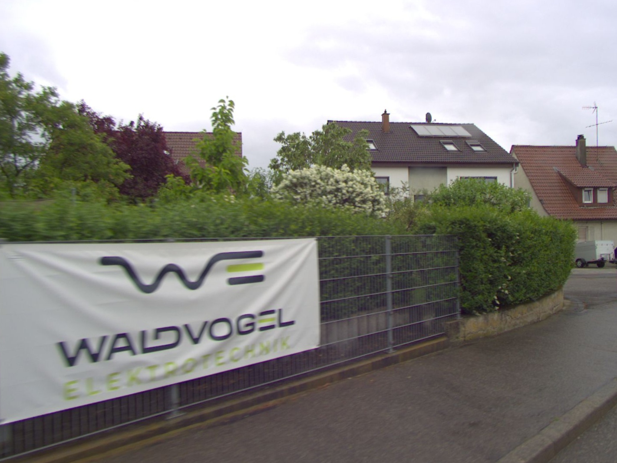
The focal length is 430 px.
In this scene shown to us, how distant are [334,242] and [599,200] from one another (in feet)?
118

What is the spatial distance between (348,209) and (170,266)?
268 cm

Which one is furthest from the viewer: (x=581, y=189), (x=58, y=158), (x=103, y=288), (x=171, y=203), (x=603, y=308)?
(x=581, y=189)

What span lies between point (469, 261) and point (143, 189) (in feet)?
36.0

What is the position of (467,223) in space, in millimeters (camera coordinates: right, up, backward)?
(2114, 105, -5759)

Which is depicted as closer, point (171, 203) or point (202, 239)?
point (202, 239)

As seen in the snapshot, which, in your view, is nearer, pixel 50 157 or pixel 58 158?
pixel 58 158

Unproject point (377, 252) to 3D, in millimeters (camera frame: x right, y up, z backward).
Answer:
(865, -256, -5443)

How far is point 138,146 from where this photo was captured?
47.2 ft

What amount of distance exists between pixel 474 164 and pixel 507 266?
88.3ft

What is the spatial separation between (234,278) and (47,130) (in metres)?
8.35

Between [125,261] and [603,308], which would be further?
[603,308]

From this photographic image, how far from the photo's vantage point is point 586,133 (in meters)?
35.8

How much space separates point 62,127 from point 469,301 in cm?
900

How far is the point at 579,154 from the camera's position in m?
36.1

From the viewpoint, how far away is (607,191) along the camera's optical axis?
109 feet

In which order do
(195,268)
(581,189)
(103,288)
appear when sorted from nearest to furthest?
(103,288) → (195,268) → (581,189)

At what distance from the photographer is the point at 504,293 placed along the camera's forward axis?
20.4ft

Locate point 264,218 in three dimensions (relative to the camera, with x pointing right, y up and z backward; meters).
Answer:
(-0.45, 0.13, -4.37)

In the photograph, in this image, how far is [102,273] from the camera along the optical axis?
2792mm

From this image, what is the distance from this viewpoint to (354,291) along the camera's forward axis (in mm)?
5105

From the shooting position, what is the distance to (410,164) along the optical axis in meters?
30.1

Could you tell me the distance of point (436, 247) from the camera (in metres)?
5.65
